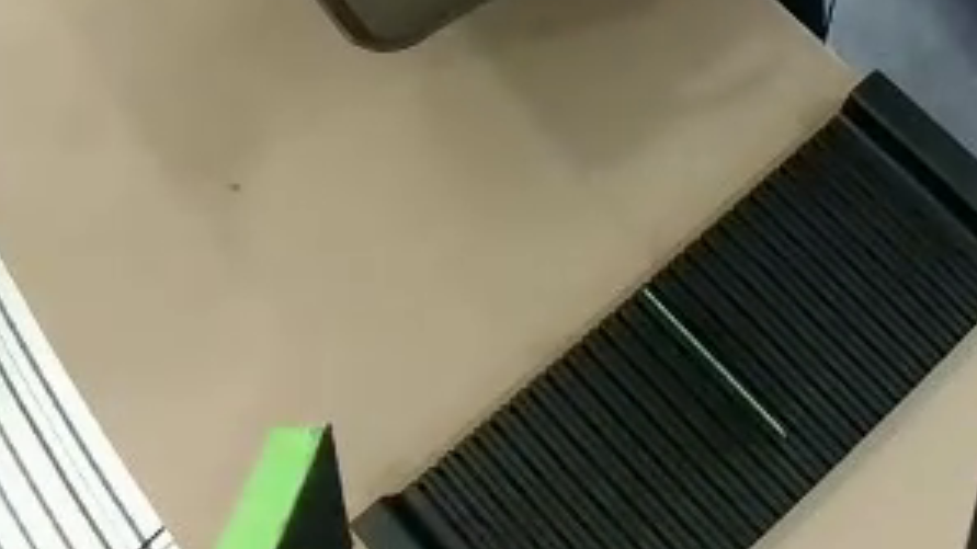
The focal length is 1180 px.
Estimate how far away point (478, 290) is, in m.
0.811
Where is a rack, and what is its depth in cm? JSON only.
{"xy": [672, 445], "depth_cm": 74.8}
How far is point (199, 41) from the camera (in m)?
0.899
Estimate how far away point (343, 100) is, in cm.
87.5
